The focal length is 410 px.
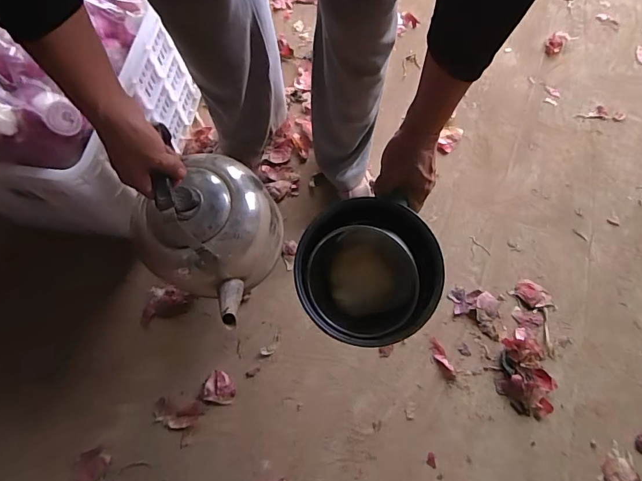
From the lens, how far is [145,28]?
768mm

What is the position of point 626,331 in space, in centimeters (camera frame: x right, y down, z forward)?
(64.8, 19.1, 83.2)

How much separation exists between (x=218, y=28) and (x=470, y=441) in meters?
0.848

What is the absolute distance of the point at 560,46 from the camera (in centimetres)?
108.9

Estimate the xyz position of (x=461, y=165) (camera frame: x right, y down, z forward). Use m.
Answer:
(0.353, -0.189, 0.982)

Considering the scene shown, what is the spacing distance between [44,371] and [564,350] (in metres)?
1.133

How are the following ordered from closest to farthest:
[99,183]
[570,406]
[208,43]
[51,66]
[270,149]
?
1. [51,66]
2. [208,43]
3. [99,183]
4. [570,406]
5. [270,149]

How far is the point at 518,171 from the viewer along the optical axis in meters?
0.980

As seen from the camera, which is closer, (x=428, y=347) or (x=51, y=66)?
(x=51, y=66)

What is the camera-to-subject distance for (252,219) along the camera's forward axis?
0.649 metres

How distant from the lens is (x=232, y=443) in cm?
81.3

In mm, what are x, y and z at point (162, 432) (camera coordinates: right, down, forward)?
(-295, 358, 815)

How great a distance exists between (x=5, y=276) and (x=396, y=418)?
0.933m

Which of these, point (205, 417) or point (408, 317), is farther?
point (205, 417)

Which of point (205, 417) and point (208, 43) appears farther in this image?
point (205, 417)

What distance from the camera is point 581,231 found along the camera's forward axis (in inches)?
35.79

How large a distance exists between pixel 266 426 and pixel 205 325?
231mm

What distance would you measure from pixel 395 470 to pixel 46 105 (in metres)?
0.855

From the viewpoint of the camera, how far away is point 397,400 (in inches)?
32.27

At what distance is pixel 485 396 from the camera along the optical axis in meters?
0.811

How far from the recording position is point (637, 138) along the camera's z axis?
3.248ft

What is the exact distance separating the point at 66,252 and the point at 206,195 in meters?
0.663

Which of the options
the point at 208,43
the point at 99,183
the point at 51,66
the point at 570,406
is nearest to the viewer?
the point at 51,66
